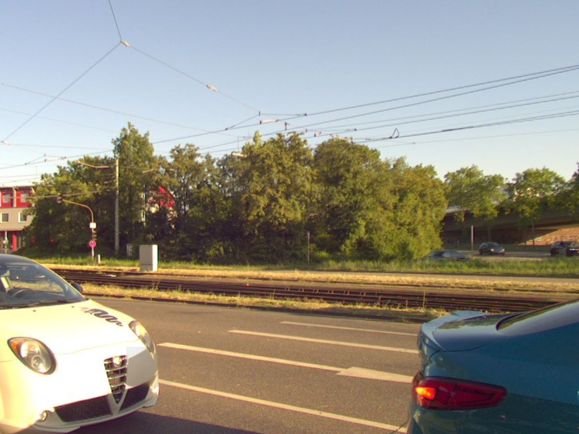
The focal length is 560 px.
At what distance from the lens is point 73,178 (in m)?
61.6

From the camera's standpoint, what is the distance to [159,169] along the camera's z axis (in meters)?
55.1

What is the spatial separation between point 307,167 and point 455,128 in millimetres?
29540

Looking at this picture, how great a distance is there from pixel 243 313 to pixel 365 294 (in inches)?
312

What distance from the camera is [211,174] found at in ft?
191

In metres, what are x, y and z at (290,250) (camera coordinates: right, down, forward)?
(0.04, 2.75, 49.05)

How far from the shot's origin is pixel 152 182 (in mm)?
53297

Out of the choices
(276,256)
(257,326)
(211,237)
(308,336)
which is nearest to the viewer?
(308,336)

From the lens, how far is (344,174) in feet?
161

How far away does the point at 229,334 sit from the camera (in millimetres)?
9527

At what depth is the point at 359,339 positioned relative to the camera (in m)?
9.30

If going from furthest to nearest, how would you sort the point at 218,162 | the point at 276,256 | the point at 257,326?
1. the point at 218,162
2. the point at 276,256
3. the point at 257,326

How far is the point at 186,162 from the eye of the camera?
54653 mm

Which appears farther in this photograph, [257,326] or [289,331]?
[257,326]

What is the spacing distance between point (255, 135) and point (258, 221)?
924cm

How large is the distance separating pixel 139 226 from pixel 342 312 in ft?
157

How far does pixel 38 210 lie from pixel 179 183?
24.1 metres

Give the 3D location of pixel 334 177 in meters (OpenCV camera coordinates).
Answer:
(3.75, -3.36, 50.89)

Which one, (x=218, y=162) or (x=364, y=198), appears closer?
(x=364, y=198)

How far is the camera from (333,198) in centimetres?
4760

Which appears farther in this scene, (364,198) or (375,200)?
(375,200)

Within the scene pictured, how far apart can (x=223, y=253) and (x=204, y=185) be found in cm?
1386

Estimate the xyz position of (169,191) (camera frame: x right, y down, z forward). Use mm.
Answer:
(-11964, -2598, 55557)
